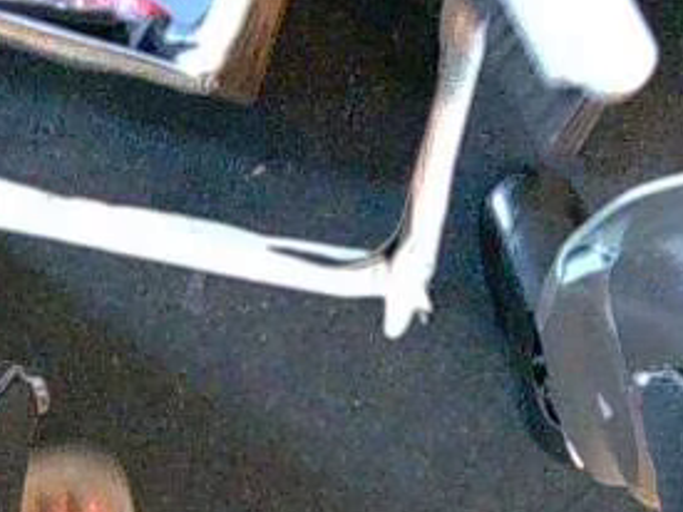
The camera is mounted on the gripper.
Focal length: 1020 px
I need the actual distance from point (517, 192) to point (147, 68), not the on-screen one. Round it. Reply in plain English.
Answer:
Point (517, 192) and point (147, 68) sit about 27 cm from each other.
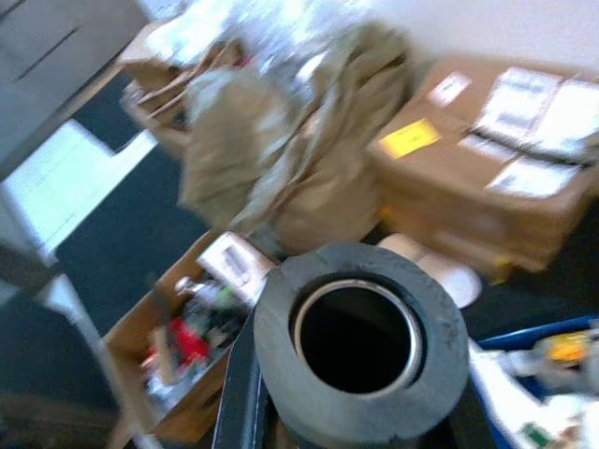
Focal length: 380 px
I need the actual distance from point (459, 161) to point (254, 383), not the on-screen one. Round it. Reply in plain English.
Answer:
Point (459, 161) and point (254, 383) sit about 74 cm from each other.
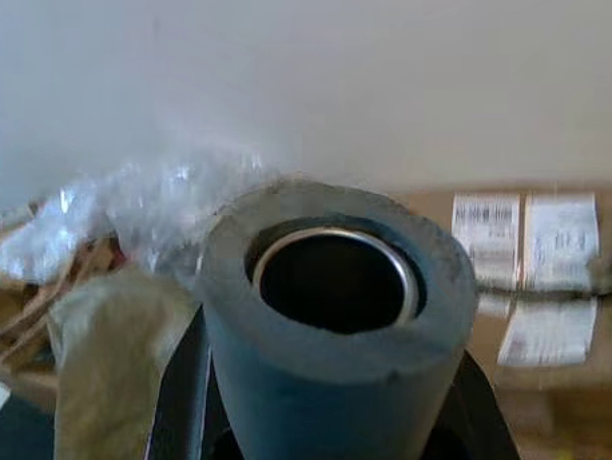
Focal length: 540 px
I need the actual distance from point (286, 86) to point (128, 207), not the on-screen one. Round it. Reply in plain English.
Answer:
Point (286, 86) and point (128, 207) sit about 43 cm from each other.
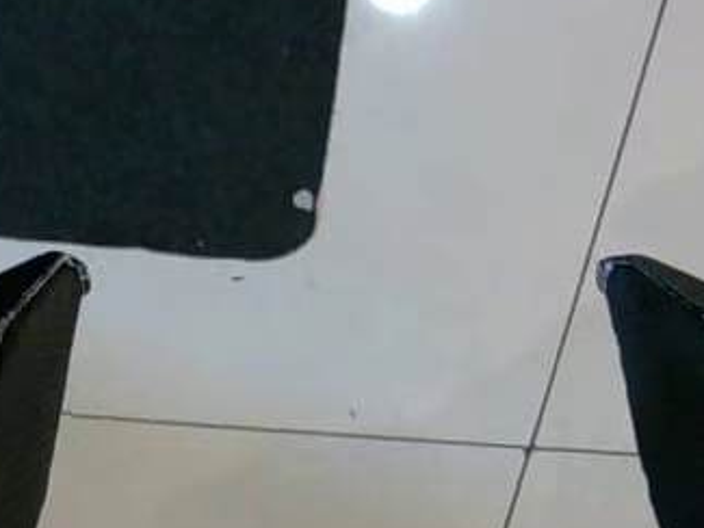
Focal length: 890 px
I need the actual distance from point (549, 68) to point (507, 483), not the on-screen one. Round it. Reply in plain English.
Answer:
Point (549, 68) and point (507, 483) sit about 40 cm from each other.
